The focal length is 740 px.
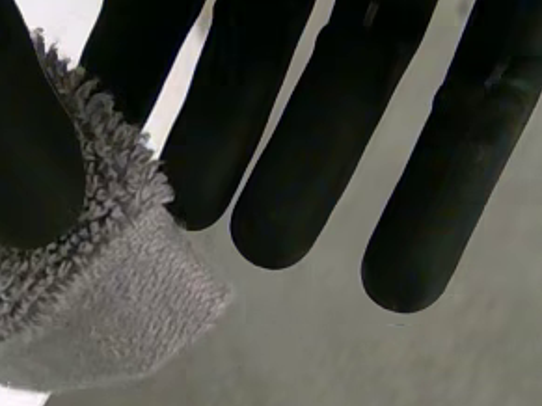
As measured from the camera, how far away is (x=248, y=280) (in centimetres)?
76.7

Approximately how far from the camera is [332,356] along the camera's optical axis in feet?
2.60

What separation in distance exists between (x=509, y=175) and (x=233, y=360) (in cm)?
35.0

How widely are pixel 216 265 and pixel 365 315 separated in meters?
0.16

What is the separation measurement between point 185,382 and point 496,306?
1.165ft

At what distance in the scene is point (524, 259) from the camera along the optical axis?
0.71 m

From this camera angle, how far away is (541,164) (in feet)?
2.18

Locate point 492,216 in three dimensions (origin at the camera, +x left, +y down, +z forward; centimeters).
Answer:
(-19.8, 1.5, 69.3)

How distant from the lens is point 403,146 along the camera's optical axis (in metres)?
0.68

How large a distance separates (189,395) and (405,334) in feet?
0.88

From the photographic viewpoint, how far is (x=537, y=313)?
0.73 meters

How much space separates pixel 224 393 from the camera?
2.771 ft

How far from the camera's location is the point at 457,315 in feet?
2.44

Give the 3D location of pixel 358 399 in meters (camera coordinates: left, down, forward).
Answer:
(-0.097, 0.219, 0.814)

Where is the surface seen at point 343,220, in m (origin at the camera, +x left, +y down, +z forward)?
(-0.068, 0.018, 0.715)

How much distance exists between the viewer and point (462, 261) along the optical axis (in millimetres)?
717
